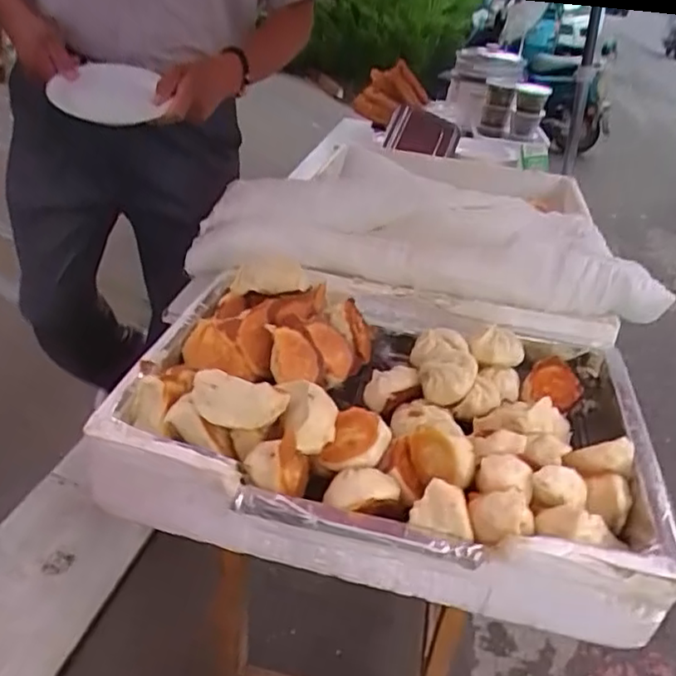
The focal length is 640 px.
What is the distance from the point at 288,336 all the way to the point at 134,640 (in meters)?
0.928

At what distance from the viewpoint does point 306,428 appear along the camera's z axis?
2.141 ft

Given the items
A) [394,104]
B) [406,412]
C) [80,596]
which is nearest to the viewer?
[406,412]

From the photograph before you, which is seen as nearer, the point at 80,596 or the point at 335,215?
the point at 335,215

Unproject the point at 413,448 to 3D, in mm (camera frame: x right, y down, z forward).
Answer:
(83, 121, 699)

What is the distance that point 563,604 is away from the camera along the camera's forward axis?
0.611 metres

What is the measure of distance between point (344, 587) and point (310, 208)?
77.1cm

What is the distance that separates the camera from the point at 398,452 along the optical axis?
69.7 centimetres

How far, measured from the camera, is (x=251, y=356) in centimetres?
84.5

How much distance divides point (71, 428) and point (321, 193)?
3.631 ft

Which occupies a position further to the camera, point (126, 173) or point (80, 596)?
point (80, 596)

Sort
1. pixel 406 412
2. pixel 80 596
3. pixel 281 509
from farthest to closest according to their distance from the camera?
pixel 80 596 > pixel 406 412 > pixel 281 509

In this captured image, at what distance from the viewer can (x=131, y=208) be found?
116.0 cm

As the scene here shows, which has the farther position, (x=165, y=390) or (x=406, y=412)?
(x=406, y=412)

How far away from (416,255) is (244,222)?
0.284m

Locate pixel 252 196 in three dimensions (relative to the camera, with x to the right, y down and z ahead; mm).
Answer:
(-143, -235, 1057)

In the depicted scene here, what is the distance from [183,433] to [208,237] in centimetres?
42.1

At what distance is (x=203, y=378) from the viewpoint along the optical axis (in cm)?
68.7

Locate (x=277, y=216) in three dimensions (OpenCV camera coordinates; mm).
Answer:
(-100, -203, 1061)

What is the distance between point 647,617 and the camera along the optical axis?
59.6 centimetres

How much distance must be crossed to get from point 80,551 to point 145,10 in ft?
3.614

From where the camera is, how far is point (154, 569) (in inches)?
55.25

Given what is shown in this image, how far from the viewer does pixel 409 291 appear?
0.958 meters
